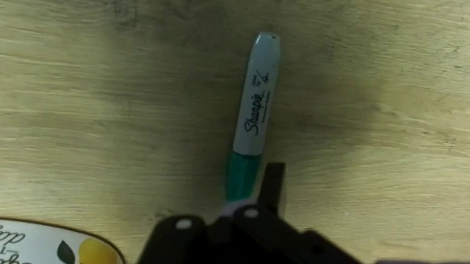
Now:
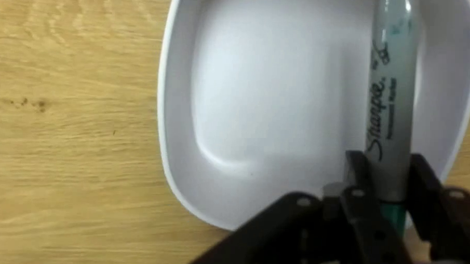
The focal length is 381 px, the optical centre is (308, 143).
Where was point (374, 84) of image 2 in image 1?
moved
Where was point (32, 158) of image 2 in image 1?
out of view
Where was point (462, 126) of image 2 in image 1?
out of view
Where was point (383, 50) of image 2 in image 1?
moved
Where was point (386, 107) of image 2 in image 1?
moved
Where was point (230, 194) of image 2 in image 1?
out of view
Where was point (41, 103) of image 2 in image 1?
out of view
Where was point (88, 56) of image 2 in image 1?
out of view
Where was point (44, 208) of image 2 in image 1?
out of view
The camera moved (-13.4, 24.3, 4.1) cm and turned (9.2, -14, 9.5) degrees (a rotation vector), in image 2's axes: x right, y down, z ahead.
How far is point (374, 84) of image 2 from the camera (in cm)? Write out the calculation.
In image 1: it moved, so can't triangulate
Estimated depth ≈ 14.7 cm
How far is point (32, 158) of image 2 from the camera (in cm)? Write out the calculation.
In image 1: out of view, so can't triangulate
Estimated depth ≈ 27.0 cm
